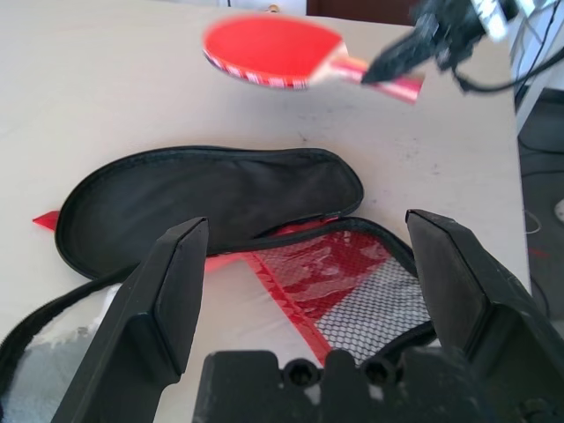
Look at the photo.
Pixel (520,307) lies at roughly 7.0 cm from the camera.
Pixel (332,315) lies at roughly 24.0 cm from the camera.
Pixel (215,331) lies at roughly 23.4 cm from the camera.
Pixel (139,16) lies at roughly 73.5 cm from the camera.
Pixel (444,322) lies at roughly 9.1 cm from the camera.
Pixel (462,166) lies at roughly 36.8 cm from the camera.
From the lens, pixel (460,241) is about 9.0 cm away.
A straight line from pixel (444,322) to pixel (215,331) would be 17.6 cm long.
